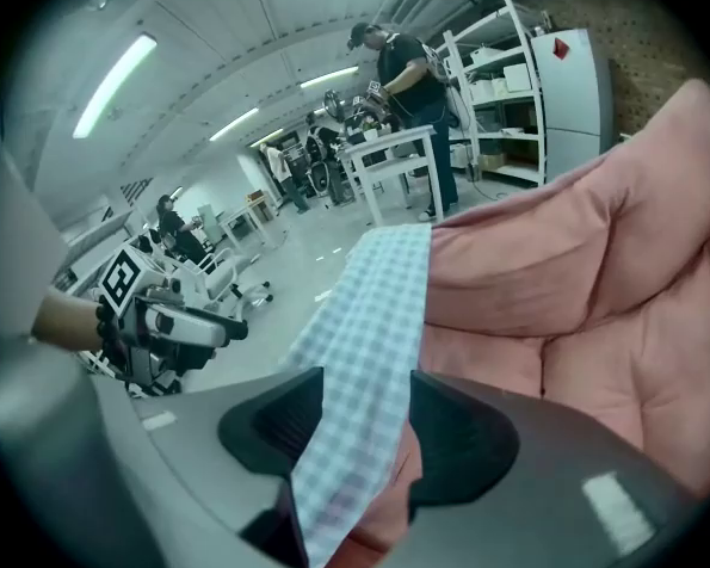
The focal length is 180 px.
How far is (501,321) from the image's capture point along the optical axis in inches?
9.46

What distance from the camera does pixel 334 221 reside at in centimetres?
250.6

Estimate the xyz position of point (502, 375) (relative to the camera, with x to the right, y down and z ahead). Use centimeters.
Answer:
(24.6, 15.6, 22.6)

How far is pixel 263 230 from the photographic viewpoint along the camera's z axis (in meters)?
2.508

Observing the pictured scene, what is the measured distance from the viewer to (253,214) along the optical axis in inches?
91.68

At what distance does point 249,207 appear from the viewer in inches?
89.55

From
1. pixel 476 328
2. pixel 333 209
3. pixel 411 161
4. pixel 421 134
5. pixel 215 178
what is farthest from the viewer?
pixel 215 178

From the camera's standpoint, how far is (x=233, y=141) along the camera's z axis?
400.8cm

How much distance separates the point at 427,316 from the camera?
340mm

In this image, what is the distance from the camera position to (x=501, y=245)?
215mm

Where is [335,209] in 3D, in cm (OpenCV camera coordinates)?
(-34.0, -129.2, 296.6)

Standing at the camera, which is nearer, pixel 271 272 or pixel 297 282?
pixel 297 282

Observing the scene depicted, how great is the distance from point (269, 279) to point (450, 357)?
1979 millimetres

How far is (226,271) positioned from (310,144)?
8.514ft

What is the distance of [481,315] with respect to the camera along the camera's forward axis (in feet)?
0.850

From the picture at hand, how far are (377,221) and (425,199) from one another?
3.429 feet

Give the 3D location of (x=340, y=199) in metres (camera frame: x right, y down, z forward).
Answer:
(-0.284, -1.591, 3.199)

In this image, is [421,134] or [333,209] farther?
[333,209]

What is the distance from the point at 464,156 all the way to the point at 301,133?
5399mm

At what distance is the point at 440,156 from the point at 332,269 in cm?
136.3

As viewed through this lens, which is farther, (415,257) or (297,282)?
(297,282)

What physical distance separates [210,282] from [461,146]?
3.149m

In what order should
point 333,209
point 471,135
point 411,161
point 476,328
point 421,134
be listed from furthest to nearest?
point 333,209, point 471,135, point 411,161, point 421,134, point 476,328
